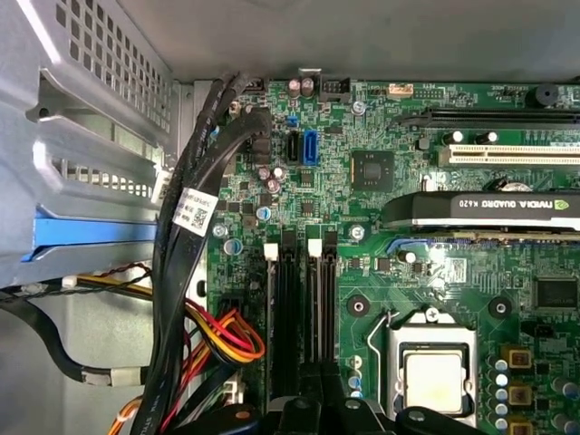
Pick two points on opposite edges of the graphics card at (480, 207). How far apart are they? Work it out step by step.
Physical size ~ 1.1 cm
Edge pixels: (480, 192), (480, 226)
Size in the image = 226 - 192 = 34 px
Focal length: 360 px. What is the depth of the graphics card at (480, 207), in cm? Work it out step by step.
Distance = focal length * physical size / size in the image = 360 * 1.1 / 34 = 11.6 cm
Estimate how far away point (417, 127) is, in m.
0.189
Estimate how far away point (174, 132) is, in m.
0.195
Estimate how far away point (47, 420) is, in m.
0.207
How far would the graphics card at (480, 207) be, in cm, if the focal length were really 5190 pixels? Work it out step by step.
Distance = focal length * physical size / size in the image = 5190 * 1.1 / 34 = 167.9 cm
